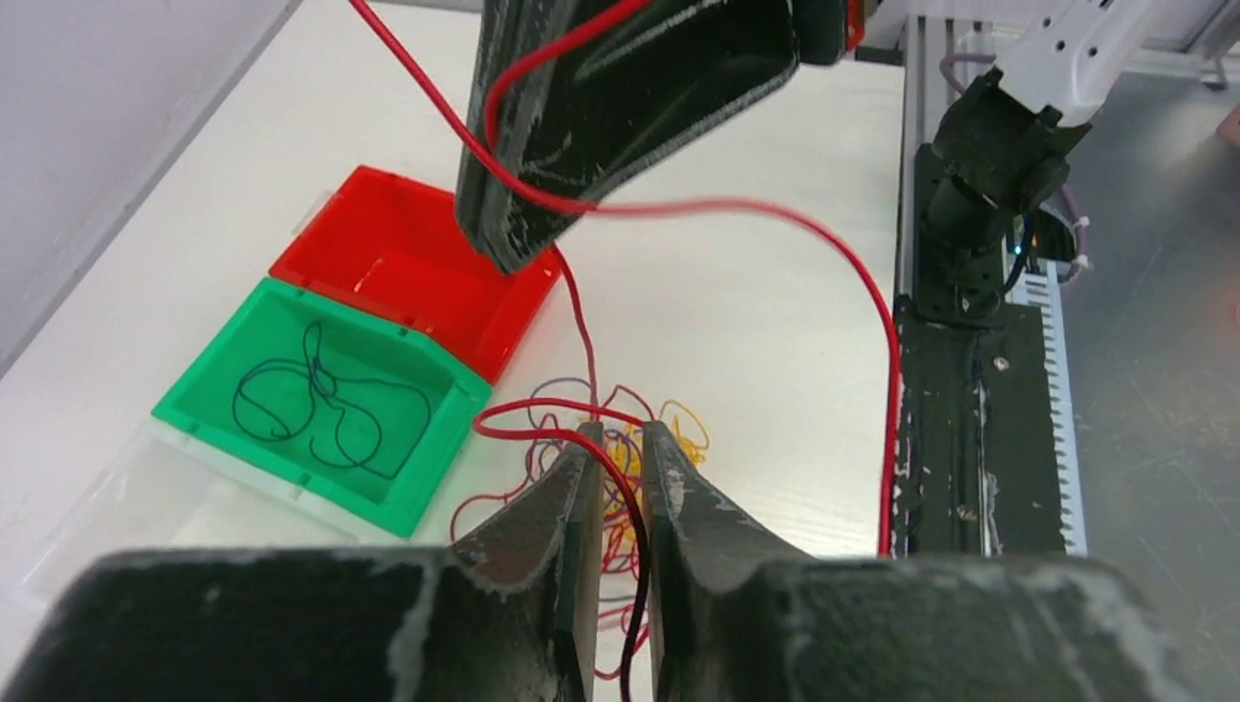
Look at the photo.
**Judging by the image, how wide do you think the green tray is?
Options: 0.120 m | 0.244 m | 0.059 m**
0.120 m

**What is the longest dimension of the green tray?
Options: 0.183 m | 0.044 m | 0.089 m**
0.183 m

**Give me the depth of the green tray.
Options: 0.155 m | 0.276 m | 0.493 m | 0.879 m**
0.493 m

